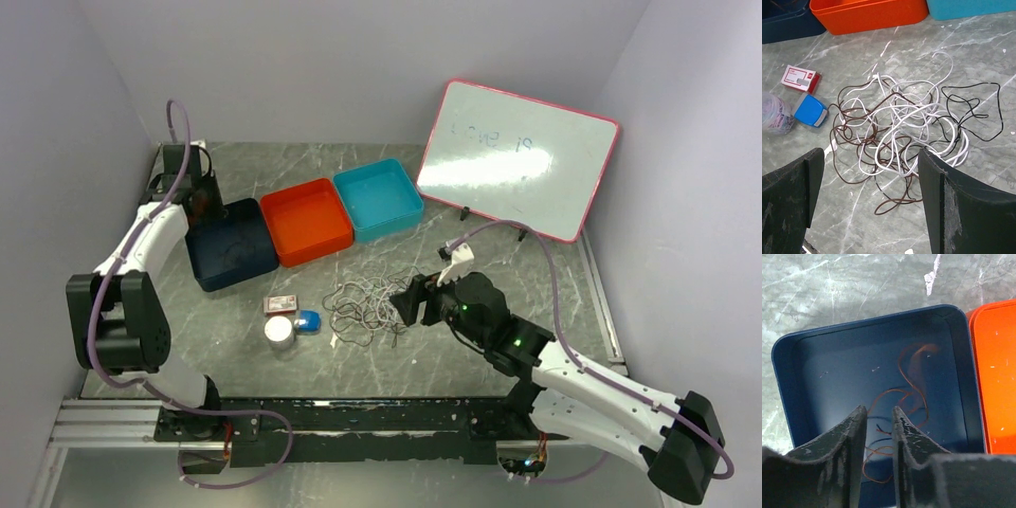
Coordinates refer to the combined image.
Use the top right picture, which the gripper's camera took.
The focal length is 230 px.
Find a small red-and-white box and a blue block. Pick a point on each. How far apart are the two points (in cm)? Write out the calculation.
Small red-and-white box: pixel (800, 78), depth ≈ 39.0 cm
Blue block: pixel (809, 110), depth ≈ 35.6 cm
Difference in the image plane ≈ 6.2 cm
Depth difference = 39.0 − 35.6 = 3.4 cm
Distance = √(difference in the image plane² + depth difference²) = √(6.2² + 3.4²) = 7.1 cm
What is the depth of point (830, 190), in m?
0.325
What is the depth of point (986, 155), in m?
0.263
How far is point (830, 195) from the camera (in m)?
0.324
